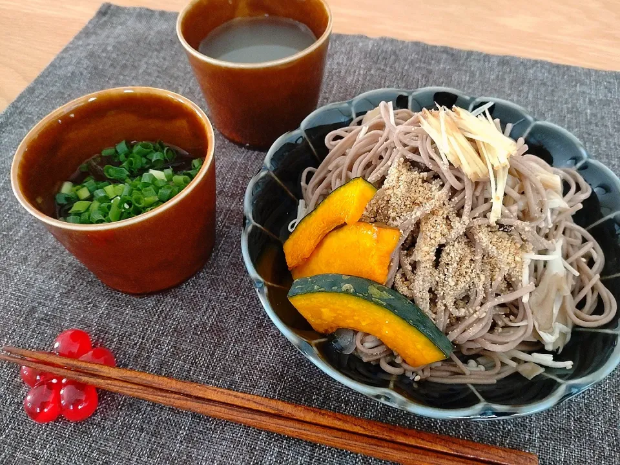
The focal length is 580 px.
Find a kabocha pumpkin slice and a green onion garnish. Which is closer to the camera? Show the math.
Kabocha pumpkin slice: at (369, 315), depth ~ 22.0 cm
Green onion garnish: at (124, 183), depth ~ 26.7 cm
Compare the depths: 22.0 < 26.7
Closer to the camera: kabocha pumpkin slice
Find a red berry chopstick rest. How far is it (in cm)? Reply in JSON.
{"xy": [63, 389], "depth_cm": 24.0}
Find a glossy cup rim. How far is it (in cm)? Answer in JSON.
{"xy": [123, 221], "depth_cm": 22.3}
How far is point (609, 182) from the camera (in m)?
0.26
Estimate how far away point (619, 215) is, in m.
0.25
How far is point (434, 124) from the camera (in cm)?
24.6
